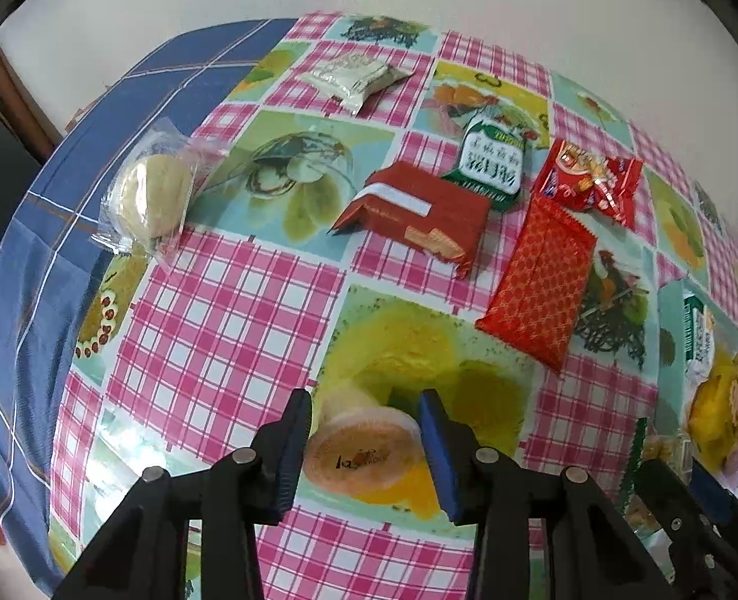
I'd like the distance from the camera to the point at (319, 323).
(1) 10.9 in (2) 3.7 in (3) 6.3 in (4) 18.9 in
3

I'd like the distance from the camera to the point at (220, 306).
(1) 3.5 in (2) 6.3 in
2

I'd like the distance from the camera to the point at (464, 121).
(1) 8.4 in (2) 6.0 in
1

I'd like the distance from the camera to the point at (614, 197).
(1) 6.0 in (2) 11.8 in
1

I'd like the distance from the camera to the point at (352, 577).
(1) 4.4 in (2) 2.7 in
1

